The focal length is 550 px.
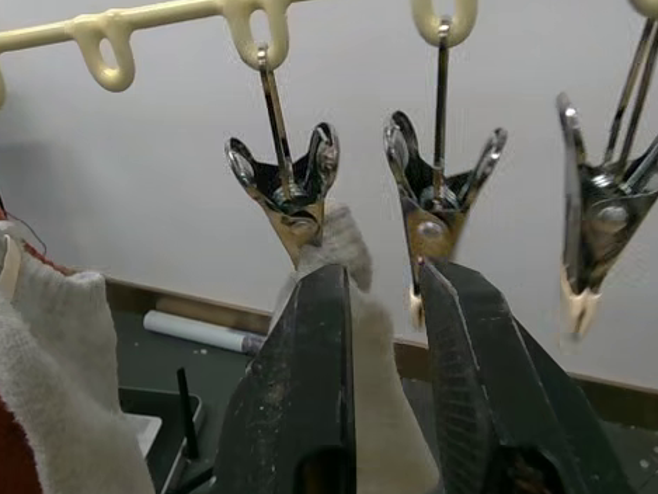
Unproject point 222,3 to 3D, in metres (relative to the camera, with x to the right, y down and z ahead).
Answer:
(-0.033, -0.075, 0.165)

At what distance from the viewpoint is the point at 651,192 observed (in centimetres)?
17.7

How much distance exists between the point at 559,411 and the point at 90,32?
17.1cm

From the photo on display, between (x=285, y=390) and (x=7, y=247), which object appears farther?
(x=7, y=247)

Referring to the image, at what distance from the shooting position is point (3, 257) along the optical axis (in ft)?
0.61

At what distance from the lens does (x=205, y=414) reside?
1.10 meters

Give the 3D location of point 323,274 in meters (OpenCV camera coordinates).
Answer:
(-0.001, 0.004, 0.092)

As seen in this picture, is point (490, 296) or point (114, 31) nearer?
point (490, 296)

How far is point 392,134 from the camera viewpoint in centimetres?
20.6

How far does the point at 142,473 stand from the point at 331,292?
0.19 metres

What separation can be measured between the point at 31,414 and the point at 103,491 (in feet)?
0.19

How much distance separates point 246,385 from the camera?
73 mm

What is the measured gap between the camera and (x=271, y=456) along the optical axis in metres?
0.06

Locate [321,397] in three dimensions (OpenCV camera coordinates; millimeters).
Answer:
(-1, 18, 67)

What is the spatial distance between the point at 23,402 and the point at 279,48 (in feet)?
0.45

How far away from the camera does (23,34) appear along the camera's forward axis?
0.570 ft

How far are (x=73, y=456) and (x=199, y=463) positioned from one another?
0.88 metres

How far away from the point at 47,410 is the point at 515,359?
157 mm

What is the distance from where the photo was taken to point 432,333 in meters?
0.09

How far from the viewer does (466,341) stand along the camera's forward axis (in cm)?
7.5
